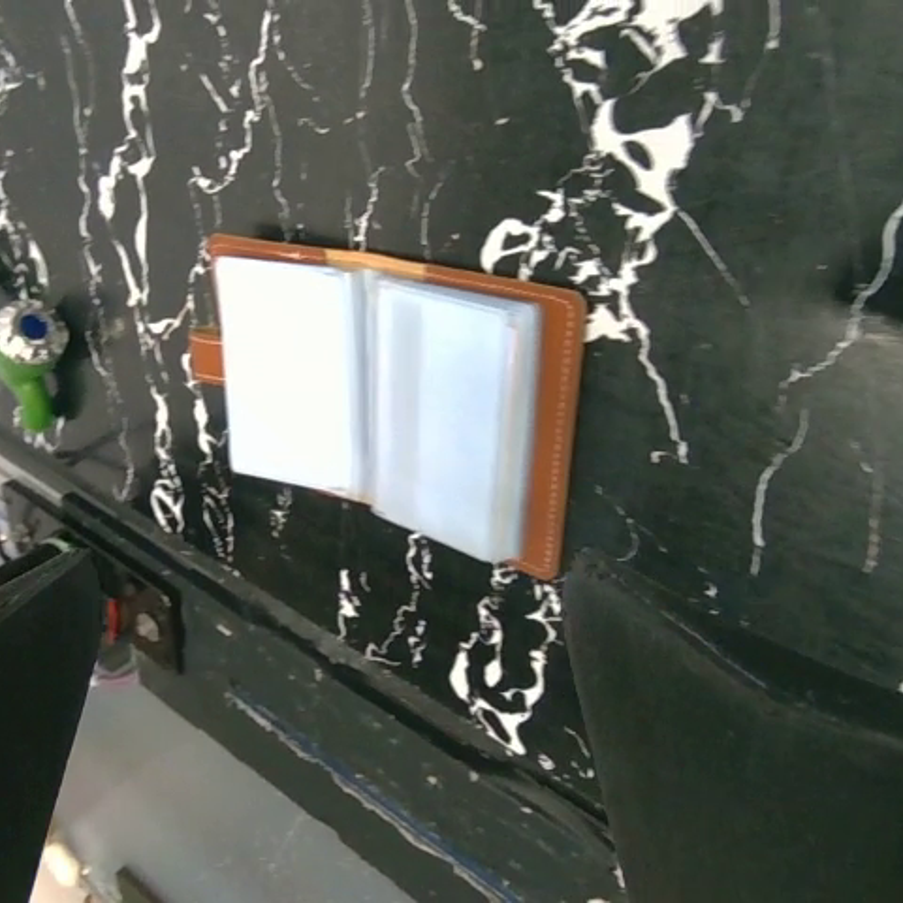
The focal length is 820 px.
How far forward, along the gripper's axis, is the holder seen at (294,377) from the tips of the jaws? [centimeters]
14.9 centimeters.
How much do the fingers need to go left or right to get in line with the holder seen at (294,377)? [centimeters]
1.4 centimeters left.
